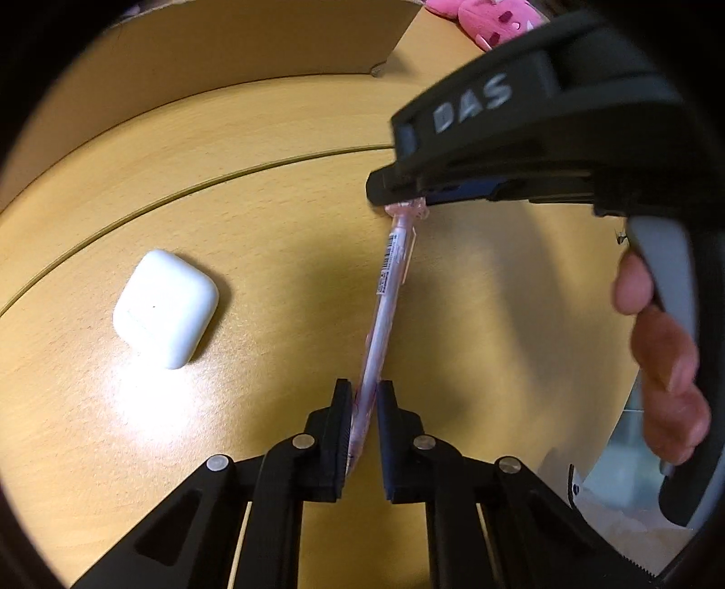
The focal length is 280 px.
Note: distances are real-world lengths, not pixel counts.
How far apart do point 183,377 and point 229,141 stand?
13.1 cm

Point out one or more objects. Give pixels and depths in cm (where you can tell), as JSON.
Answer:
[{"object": "white earbud case", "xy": [166, 308]}, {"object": "pink pen", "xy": [389, 281], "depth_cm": 13.0}]

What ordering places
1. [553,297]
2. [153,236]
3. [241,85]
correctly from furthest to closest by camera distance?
[553,297] > [241,85] > [153,236]

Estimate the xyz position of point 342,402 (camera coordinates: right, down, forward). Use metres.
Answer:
(-0.008, 0.033, 0.100)

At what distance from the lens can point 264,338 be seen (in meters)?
0.126

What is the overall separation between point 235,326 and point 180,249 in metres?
0.050

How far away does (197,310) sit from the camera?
0.104 m

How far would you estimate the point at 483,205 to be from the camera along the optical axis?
7.39 inches

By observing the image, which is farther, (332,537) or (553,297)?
(553,297)

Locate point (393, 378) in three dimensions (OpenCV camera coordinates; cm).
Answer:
(1.6, 3.6, 14.7)

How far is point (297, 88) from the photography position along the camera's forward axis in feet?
0.479

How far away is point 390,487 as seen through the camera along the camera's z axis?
0.199 feet

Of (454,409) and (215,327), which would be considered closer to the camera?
(215,327)

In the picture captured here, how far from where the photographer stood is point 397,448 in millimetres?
73

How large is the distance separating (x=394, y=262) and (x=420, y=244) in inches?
1.59

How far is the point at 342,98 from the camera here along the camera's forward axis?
0.517ft

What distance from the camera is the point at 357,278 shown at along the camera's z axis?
0.145m

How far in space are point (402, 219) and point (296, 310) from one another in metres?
0.068
